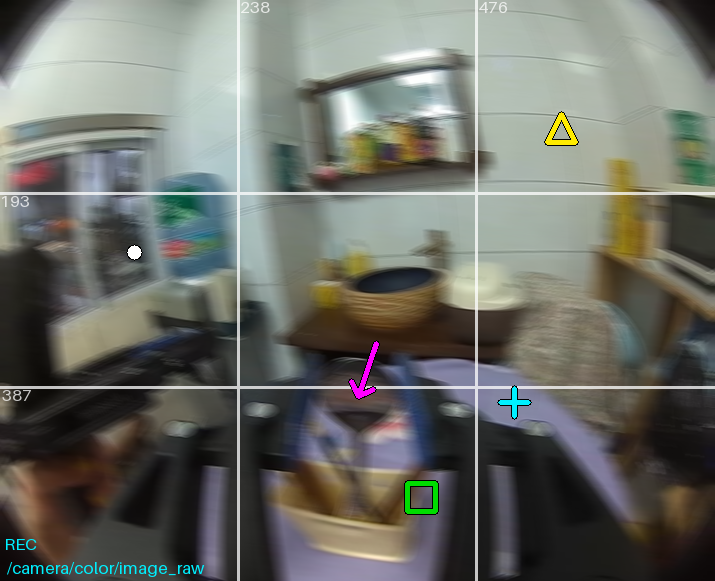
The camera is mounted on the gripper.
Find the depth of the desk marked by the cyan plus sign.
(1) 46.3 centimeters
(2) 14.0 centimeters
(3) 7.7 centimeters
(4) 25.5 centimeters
(1)

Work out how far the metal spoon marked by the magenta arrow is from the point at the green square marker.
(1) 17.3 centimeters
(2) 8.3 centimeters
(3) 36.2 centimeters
(3)

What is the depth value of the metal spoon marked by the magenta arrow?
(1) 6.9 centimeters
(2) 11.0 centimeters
(2)

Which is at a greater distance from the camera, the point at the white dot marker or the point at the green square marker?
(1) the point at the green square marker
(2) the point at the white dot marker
(2)

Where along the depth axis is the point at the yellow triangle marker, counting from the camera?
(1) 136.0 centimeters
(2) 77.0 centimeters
(2)

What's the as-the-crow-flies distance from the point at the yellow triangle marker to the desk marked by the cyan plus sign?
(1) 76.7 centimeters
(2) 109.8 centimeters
(2)

